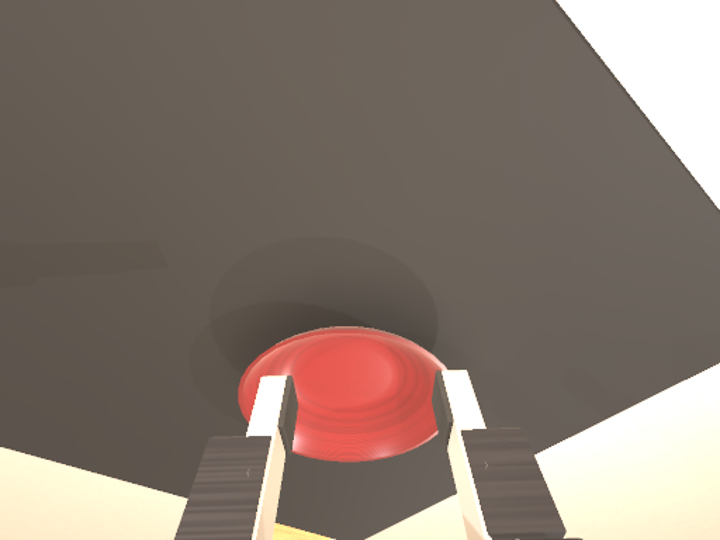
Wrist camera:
Checking alignment with pixel (42, 31): does the arm go left or right? Return JSON.
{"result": "left"}

Guess how far the bowl seen at (352, 391) is from the lens. (in centimetres) Return JSON.
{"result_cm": 29.8}

Does the extended centerline of the gripper come within 5 centimeters of pixel (168, 141)? Return JSON.
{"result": false}

Under 6.5 centimeters from my fingertips to pixel (317, 341)? Return JSON.
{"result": false}

